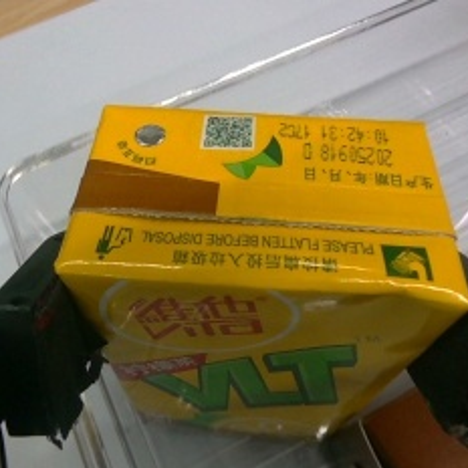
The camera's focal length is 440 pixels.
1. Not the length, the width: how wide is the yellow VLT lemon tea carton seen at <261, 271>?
Roughly 67 mm
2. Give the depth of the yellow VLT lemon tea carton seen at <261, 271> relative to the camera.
Roughly 72 mm
